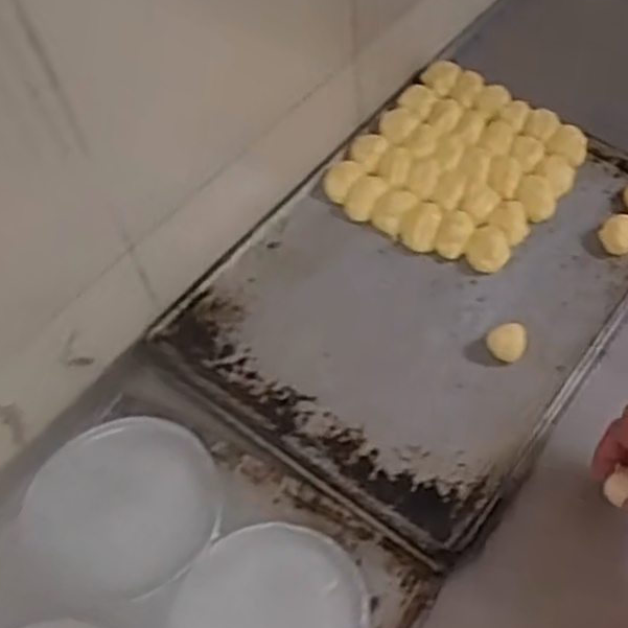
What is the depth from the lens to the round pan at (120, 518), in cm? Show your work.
Edge pixels: (20, 510), (221, 509)
True size across the view ≈ 16.0 cm
Apparent size = √((221 - 20)² + (510 - 509)²) = 201 px
Focal length ≈ 800 px
Distance from the camera = focal length × true size / apparent size = 800 × 16.0 / 201 = 63.7 cm
